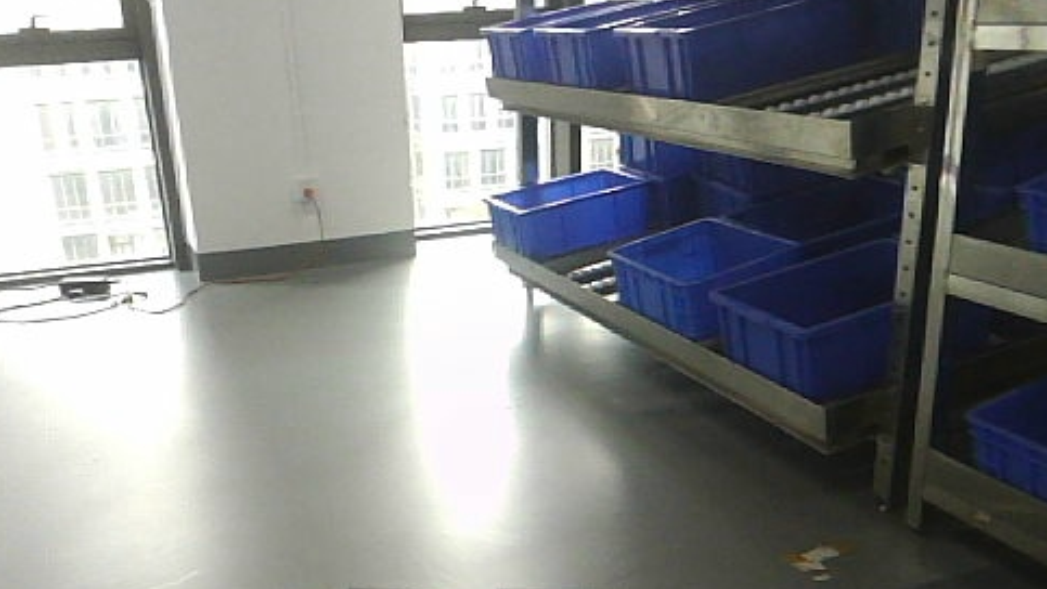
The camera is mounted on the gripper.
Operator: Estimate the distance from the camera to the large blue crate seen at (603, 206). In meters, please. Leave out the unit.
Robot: 3.05
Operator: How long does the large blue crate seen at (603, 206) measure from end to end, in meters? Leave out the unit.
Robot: 0.46
